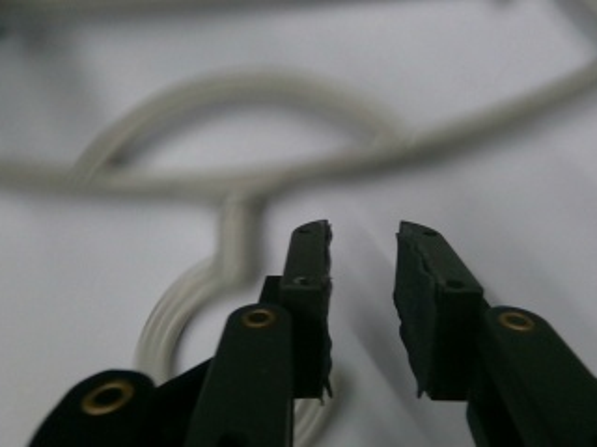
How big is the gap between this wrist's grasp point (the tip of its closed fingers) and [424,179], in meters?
0.05

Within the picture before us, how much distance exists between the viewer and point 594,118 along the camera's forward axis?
14.5 centimetres

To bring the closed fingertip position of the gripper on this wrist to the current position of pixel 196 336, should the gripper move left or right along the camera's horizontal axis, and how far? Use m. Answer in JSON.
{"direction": "left", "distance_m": 0.049}

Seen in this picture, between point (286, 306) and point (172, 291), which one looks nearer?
point (286, 306)

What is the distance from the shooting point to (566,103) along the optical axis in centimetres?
14.9

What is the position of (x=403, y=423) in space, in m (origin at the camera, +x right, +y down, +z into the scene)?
(0.032, 0.060, 0.119)

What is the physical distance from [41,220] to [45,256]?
15 millimetres

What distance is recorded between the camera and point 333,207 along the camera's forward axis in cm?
14.7

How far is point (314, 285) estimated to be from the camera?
0.246ft

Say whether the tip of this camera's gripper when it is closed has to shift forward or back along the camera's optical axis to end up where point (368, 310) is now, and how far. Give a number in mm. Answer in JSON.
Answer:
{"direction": "forward", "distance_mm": 21}

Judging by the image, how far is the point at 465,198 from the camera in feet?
0.46

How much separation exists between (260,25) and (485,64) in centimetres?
9.9

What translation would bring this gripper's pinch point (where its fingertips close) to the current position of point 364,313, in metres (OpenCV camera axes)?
(0.006, 0.023, 0.021)

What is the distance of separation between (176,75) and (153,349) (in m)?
0.11

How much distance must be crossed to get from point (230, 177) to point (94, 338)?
7.3 centimetres

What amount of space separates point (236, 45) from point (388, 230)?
0.11 metres

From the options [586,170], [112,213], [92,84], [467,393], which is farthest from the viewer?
[92,84]

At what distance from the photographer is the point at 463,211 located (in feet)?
0.46

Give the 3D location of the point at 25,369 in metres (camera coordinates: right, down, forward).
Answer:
(-0.092, 0.050, 0.142)

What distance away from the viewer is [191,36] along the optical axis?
7.32 inches

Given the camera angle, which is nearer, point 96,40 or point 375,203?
point 375,203

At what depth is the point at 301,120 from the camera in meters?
0.16

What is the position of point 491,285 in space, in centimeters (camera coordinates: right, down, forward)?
(6.4, 2.1, 13.0)

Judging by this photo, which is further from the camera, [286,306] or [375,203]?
[375,203]

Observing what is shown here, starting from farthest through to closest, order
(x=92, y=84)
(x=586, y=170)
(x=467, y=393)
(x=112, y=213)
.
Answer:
(x=92, y=84) → (x=112, y=213) → (x=586, y=170) → (x=467, y=393)

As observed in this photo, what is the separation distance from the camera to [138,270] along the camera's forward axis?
0.15 meters

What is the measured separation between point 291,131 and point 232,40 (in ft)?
0.19
